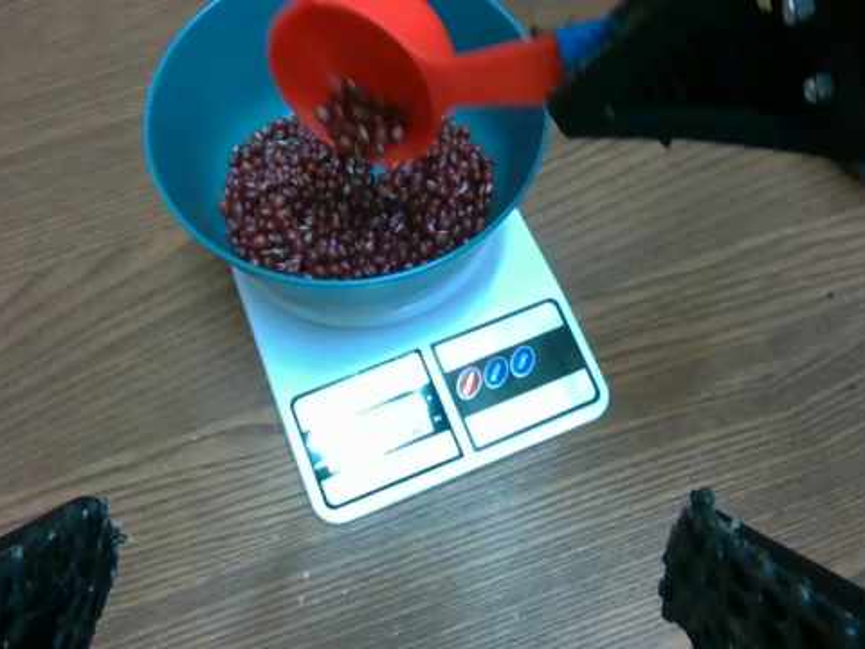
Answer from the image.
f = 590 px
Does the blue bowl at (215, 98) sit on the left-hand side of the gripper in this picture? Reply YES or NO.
YES

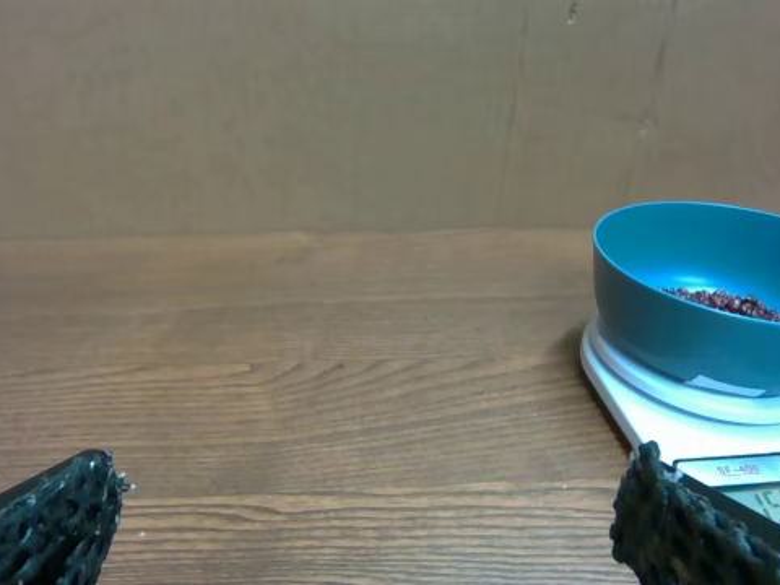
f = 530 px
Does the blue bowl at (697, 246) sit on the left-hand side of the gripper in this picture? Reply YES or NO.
NO

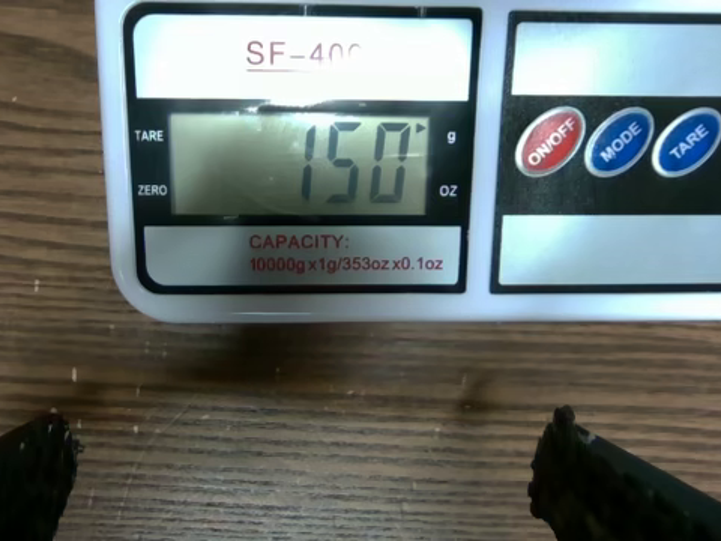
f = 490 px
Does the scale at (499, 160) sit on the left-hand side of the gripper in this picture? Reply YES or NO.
NO

